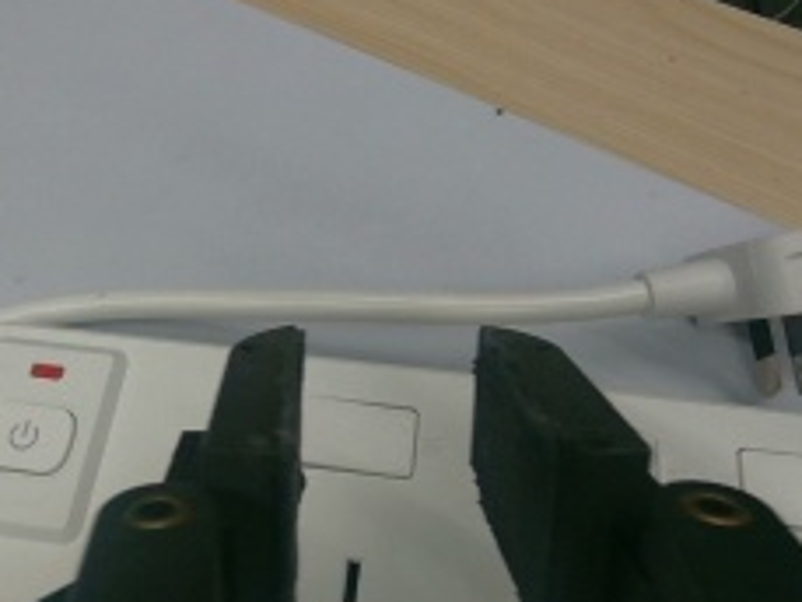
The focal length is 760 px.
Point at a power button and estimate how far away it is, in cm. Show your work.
Position in the image: (26, 442)
Edges: (23, 469), (32, 406)
Span in pixels = sqrt((32 - 23)^2 + (469 - 406)^2) = 64 px
Real span: about 1.2 cm
Depth = focal length * real span / span in pixels = 760 * 1.2 / 64 = 14.2 cm
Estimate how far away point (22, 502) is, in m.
0.140
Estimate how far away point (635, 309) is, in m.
0.159
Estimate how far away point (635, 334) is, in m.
0.179
